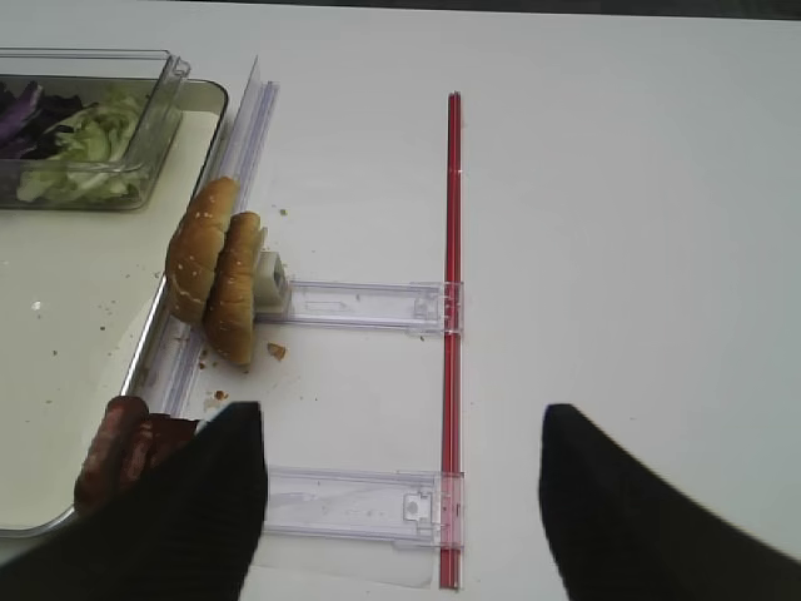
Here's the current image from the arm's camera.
> Can you see if the upright meat patties at (124, 453) is left of the fingertips? Return a boolean.
true
> How far must you still advance to be level with the upright meat patties at (124, 453) in m? Digits only.
0.134
